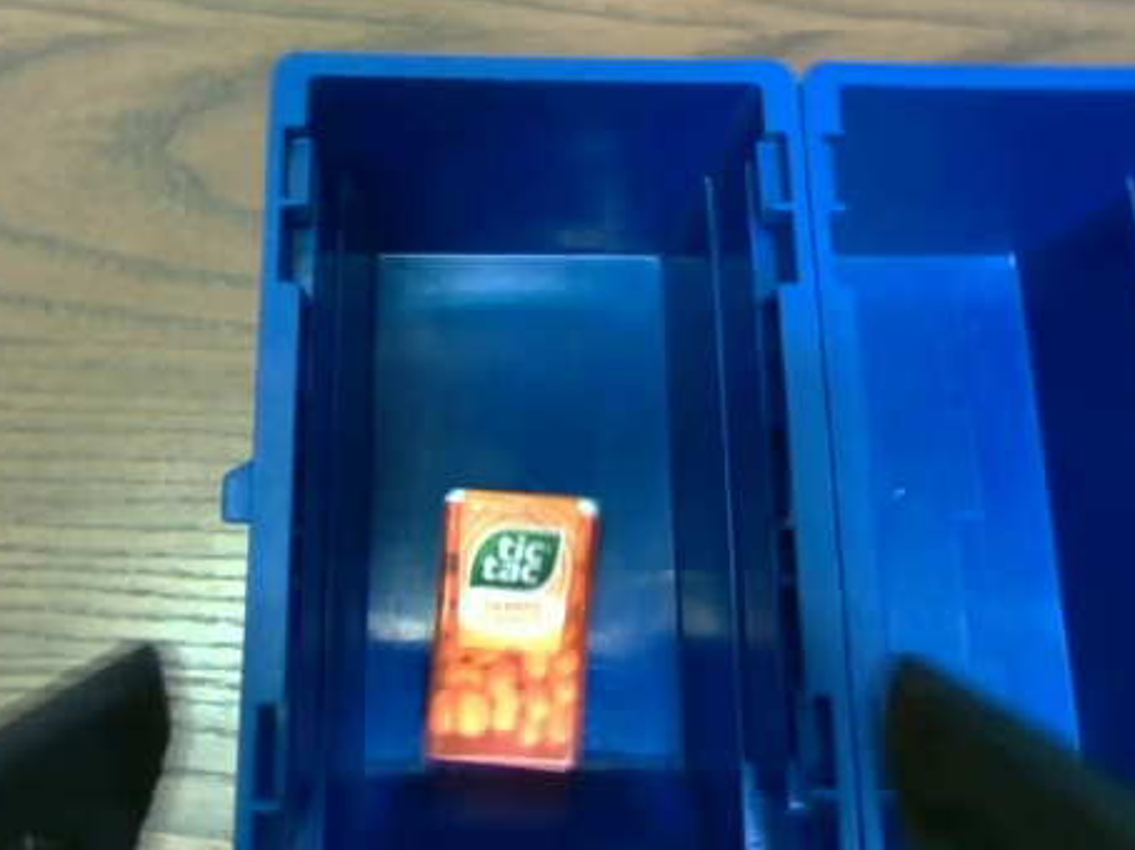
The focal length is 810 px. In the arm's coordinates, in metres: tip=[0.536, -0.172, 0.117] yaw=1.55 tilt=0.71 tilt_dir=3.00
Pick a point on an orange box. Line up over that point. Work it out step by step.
Orange box: pixel (533, 591)
Going straight down, the gripper lands at: (491, 656)
Gap right in the image ≈ 0.009 m
Gap up in the image ≈ 0.014 m
Image right, in the arm's axes = (cos(yaw), sin(yaw)) = (cos(1.55), sin(1.55)) = (0.021, 1.000)
Image up, in the arm's axes = (-sin(yaw), cos(yaw)) = (-1.000, 0.021)
Move = gap right * image right + gap up * image up = 0.009 * (0.021, 1.000) + 0.014 * (-1.000, 0.021) = (-0.014, 0.009) m
New position = tip + move = (0.536, -0.172) + (-0.014, 0.009) = (0.522, -0.163) m
Length of the move = sqrt((-0.014)^2 + 0.009^2) = 0.017 m
Already lined up (within 0.02 m)? 0.017 < 0.02, so yes
